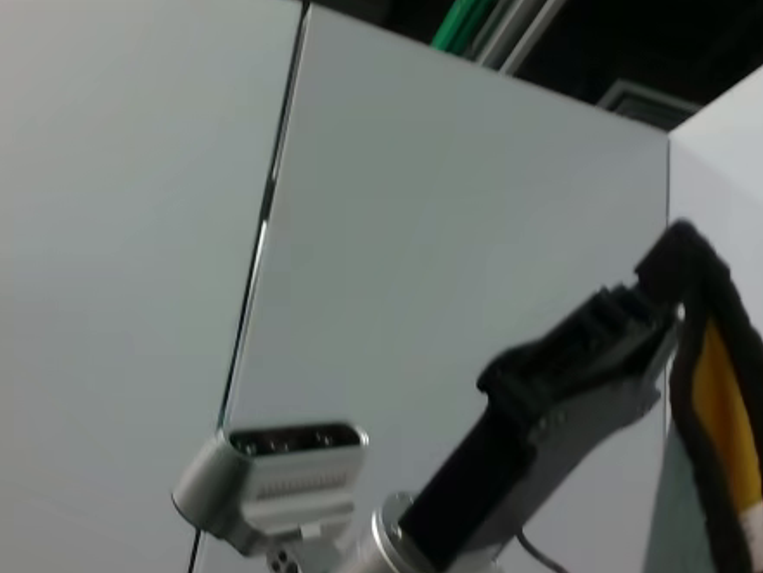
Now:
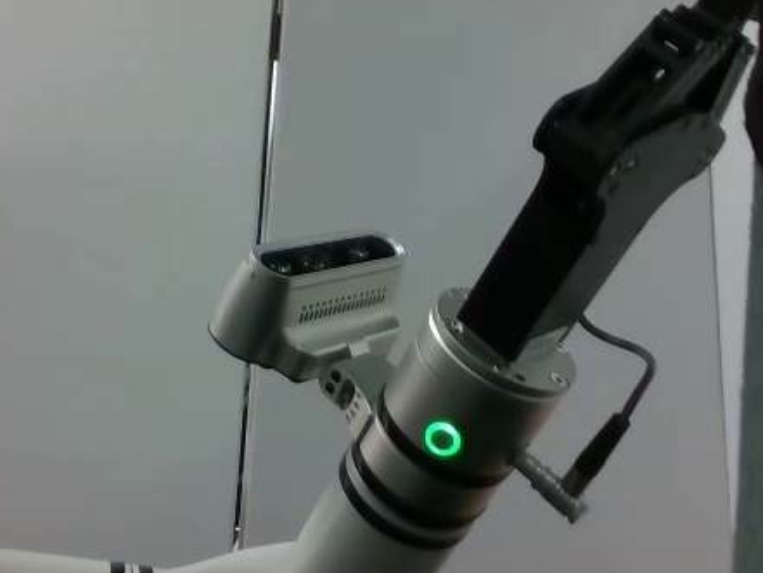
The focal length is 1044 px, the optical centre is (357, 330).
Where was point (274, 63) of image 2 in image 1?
[263, 222]
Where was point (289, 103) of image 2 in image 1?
[273, 264]
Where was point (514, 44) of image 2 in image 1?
[491, 232]
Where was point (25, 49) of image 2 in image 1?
[28, 188]
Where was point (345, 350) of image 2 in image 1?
[296, 531]
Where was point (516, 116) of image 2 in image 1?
[486, 299]
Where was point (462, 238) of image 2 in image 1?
[424, 410]
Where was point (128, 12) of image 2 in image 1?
[131, 164]
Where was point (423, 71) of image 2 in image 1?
[402, 248]
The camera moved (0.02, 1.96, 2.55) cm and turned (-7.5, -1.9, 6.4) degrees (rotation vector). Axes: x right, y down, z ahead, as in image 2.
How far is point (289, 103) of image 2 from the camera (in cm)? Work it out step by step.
Match in image 1: (273, 264)
Lens distortion: small
Without the rotation = (273, 264) rotated by (7.5, 1.9, -6.4) degrees = (292, 133)
Disparity in y = 133 - 103 = 30 px
Pixels from centre = 133 - 330 = -197 px
Depth = (focal length · move down - pixels from centre · move ahead) / disparity = (1044 · 1.96 - (-197) · 2.55) / 30 = (2046.24 - (-502.35)) / 30 = 2548.59 / 30 = 85.0 cm
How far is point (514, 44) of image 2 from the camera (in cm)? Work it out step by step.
Match in image 1: (491, 232)
Lens distortion: small
Without the rotation = (491, 232) rotated by (7.5, 1.9, -6.4) degrees = (510, 74)
Disparity in y = 74 - 44 = 30 px
Pixels from centre = 74 - 330 = -256 px
Depth = (focal length · move down - pixels from centre · move ahead) / disparity = (1044 · 1.96 - (-256) · 2.55) / 30 = (2046.24 - (-652.8)) / 30 = 2699.04 / 30 = 90.0 cm
